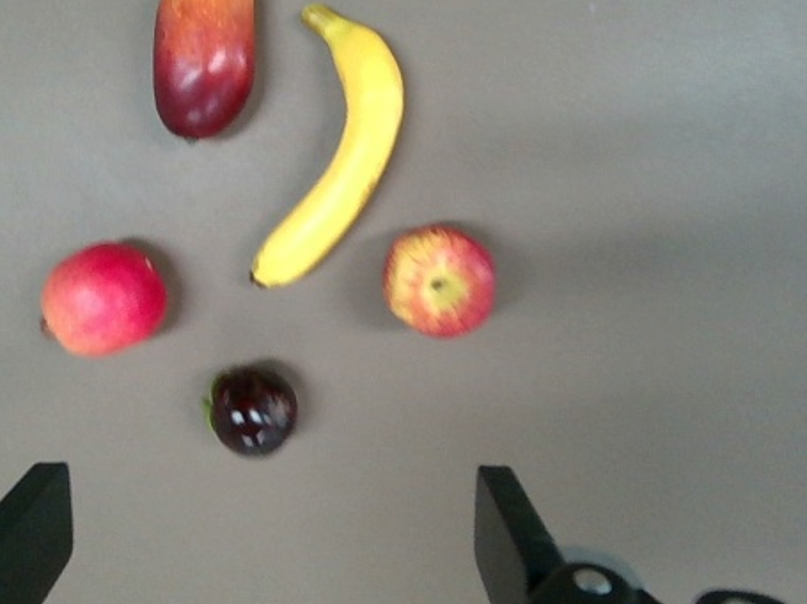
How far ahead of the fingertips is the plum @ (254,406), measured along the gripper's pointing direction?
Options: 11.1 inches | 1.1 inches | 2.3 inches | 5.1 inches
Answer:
11.1 inches
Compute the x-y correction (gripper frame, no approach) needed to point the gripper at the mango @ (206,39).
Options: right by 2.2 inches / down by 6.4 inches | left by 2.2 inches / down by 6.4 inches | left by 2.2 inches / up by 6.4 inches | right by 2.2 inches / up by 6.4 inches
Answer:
left by 2.2 inches / up by 6.4 inches
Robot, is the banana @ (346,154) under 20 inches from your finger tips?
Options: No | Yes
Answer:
Yes
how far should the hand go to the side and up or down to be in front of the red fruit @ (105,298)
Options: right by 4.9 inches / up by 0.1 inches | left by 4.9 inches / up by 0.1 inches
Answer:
left by 4.9 inches / up by 0.1 inches
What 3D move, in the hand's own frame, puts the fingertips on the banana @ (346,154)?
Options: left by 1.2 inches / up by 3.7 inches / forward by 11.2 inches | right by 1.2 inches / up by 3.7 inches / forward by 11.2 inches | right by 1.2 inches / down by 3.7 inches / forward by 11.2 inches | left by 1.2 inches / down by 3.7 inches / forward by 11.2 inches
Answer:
right by 1.2 inches / up by 3.7 inches / forward by 11.2 inches
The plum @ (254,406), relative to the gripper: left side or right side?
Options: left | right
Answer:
left
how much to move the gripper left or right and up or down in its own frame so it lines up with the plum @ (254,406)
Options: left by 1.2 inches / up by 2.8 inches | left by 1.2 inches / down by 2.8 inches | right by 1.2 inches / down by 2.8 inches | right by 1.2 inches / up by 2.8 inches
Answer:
left by 1.2 inches / down by 2.8 inches
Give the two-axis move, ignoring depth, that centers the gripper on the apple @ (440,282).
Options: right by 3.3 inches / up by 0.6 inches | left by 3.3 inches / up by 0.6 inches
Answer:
right by 3.3 inches / up by 0.6 inches
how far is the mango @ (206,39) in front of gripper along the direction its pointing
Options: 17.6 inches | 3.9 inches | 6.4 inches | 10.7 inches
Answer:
10.7 inches
